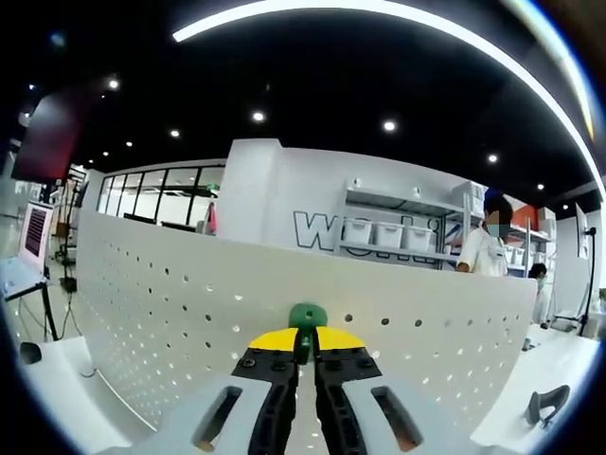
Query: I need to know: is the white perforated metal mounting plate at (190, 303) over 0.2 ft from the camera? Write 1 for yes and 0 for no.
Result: 1
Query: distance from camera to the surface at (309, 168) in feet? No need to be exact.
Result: About 9 ft from the camera.
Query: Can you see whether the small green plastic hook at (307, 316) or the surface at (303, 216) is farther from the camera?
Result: The surface at (303, 216) is the more distant one.
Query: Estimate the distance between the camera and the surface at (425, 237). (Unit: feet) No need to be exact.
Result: Maybe 6 ft.
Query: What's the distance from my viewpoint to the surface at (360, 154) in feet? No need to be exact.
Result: The camera is 9 ft from the surface at (360, 154).
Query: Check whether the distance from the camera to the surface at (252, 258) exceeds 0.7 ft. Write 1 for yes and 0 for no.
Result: 0
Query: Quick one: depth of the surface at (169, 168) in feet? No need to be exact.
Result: 12 ft.
